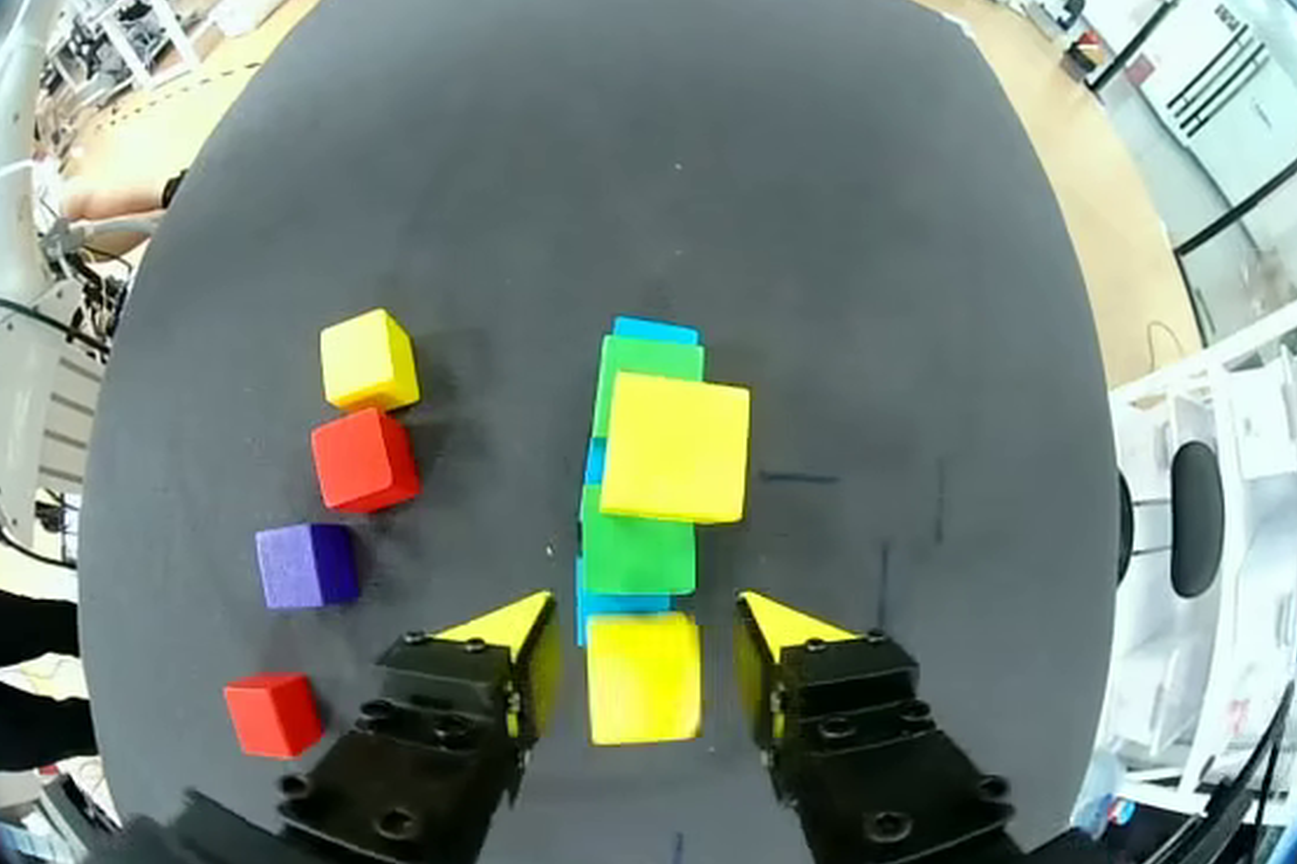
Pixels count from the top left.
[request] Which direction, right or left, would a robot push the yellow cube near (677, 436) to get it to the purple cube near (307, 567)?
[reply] left
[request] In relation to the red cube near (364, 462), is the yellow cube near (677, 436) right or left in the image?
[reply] right
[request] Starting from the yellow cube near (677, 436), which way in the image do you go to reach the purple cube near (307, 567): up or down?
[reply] down
